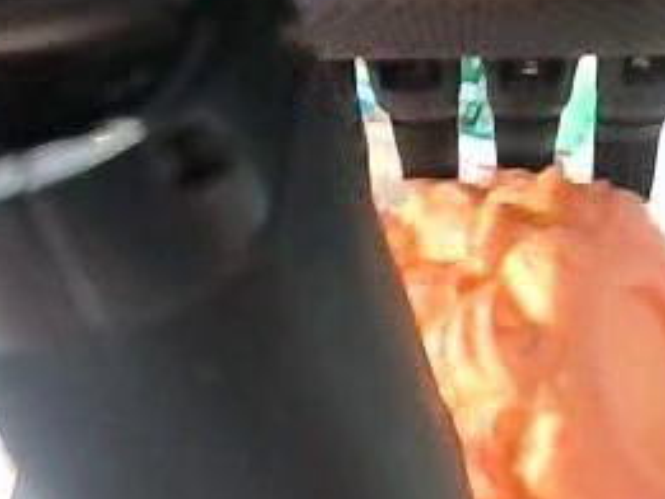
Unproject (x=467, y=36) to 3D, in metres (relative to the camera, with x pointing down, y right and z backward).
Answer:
(-0.020, 0.013, -0.073)

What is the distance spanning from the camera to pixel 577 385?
10.5cm

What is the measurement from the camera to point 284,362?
0.06 meters

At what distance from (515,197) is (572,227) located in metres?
0.01

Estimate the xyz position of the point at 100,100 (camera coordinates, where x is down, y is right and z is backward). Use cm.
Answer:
(-1.0, -1.5, -5.6)

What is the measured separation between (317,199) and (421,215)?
0.216 ft

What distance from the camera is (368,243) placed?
66 mm

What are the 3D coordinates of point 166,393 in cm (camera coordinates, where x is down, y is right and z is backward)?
(1.1, -1.2, -6.1)

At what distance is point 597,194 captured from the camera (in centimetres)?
11.9

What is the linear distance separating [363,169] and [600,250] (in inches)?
2.38

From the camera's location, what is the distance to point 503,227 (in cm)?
11.7

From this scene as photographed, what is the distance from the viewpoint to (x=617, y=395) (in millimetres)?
108

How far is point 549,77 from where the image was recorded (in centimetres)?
11.7

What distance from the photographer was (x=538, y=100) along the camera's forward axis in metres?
0.12

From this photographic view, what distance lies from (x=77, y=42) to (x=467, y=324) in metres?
0.07

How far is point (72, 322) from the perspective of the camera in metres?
0.06
